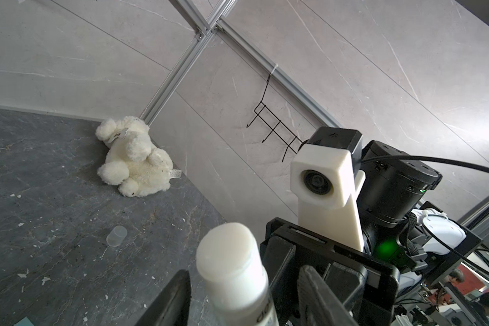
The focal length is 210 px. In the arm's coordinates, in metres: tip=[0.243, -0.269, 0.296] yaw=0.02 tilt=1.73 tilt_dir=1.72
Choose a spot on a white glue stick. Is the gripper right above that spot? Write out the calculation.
White glue stick: pixel (232, 270)
Spot straight below the gripper: below the picture
Gap right in the picture ≈ -0.016 m
Gap up in the picture ≈ -0.018 m (measured in the arm's xy plane; from this camera angle, the point appears above the landing spot)
Picture right, in the arm's axes = (cos(yaw), sin(yaw)) = (cos(0.02), sin(0.02)) = (1.000, 0.020)
Picture up, in the arm's axes = (-sin(yaw), cos(yaw)) = (-0.020, 1.000)
Move = gap right × picture right + gap up × picture up = -0.016 × (1.000, 0.020) + (-0.018) × (-0.020, 1.000) = (-0.016, -0.018) m
New position = tip + move = (0.243, -0.269) + (-0.016, -0.018) = (0.227, -0.287) m
Distance to move = √((-0.016)² + (-0.018)²) = 0.024 m
Lined up (within 0.02 m)? 0.024 ≥ 0.02, so no
